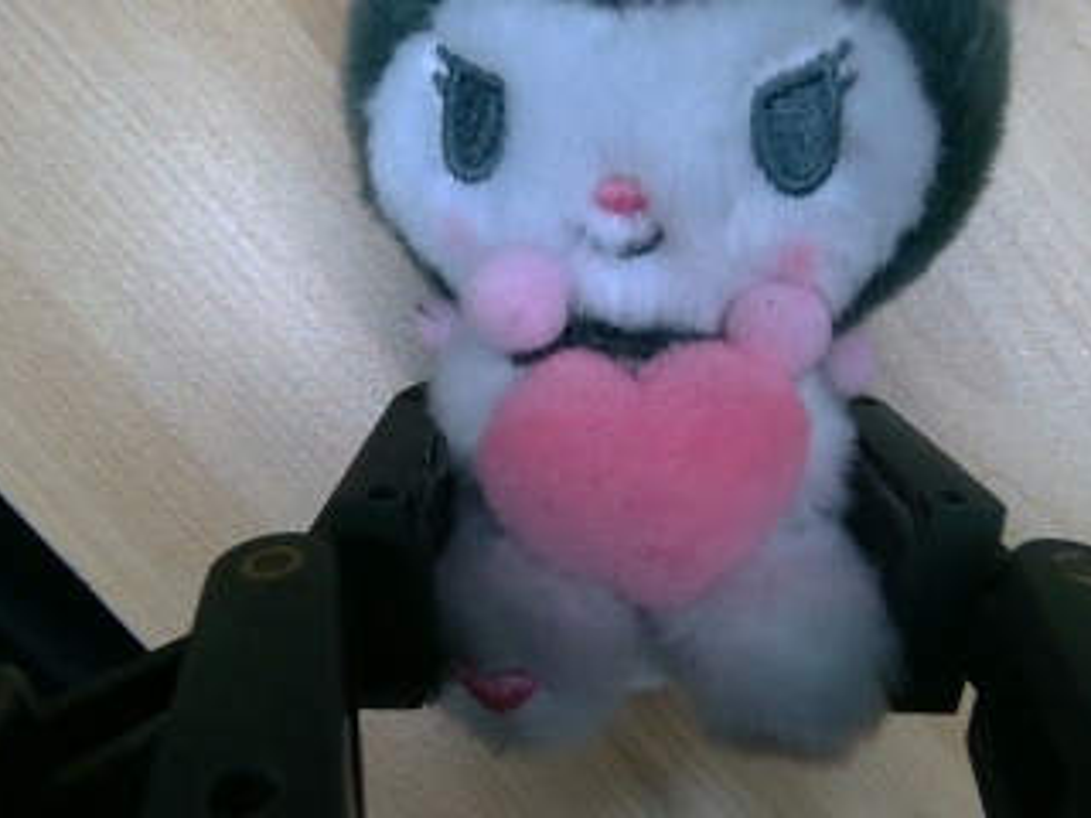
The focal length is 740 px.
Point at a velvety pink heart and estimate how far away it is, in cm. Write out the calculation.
Location: (639, 465)
Endpoints: (517, 391), (776, 520)
Apparent size = √((776 - 517)² + (520 - 391)²) = 289 px
True size ≈ 2.7 cm
Distance = focal length × true size / apparent size = 740 × 2.7 / 289 = 6.9 cm
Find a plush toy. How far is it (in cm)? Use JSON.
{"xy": [676, 175], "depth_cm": 6.5}
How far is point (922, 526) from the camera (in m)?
0.070
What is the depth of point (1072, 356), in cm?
11.9
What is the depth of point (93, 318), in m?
0.126
